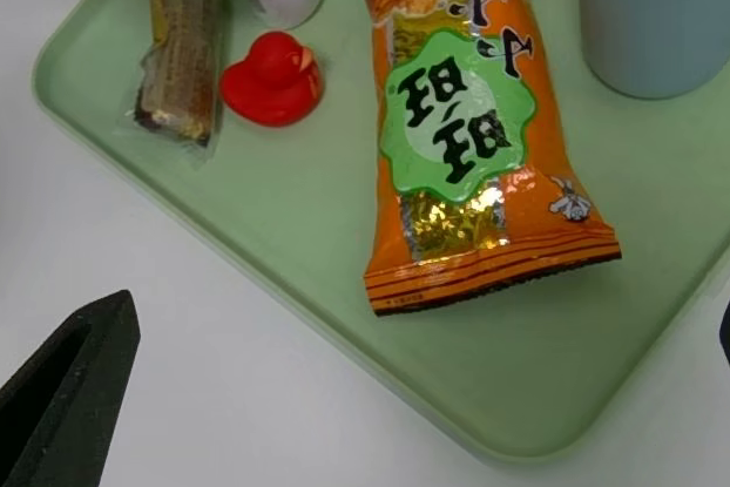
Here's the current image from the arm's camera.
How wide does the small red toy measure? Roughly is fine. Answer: 0.05 metres
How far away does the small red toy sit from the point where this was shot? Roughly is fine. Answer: 0.37 metres
